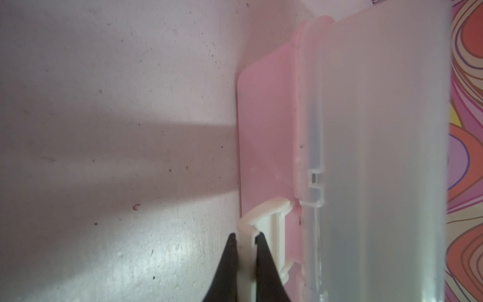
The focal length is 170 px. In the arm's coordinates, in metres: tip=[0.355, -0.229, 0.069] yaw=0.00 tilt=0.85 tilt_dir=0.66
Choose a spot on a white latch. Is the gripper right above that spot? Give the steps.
White latch: at (263, 217)
Where the gripper would land: (194, 216)
Offset right in the image ≈ 0.009 m
Offset up in the image ≈ 0.015 m
Image right, in the arm's axes = (cos(yaw), sin(yaw)) = (cos(0.00), sin(0.00)) = (1.000, 0.000)
Image up, in the arm's axes = (-sin(yaw), cos(yaw)) = (0.000, 1.000)
Move = offset right · image right + offset up · image up = 0.009 · (1.000, 0.000) + 0.015 · (0.000, 1.000) = (0.009, 0.015) m
Target = tip + move = (0.355, -0.229) + (0.009, 0.015) = (0.364, -0.214) m
Length of the move = √(0.009² + 0.015²) = 0.017 m
Lined up (within 0.02 m)? 0.017 < 0.02, so yes
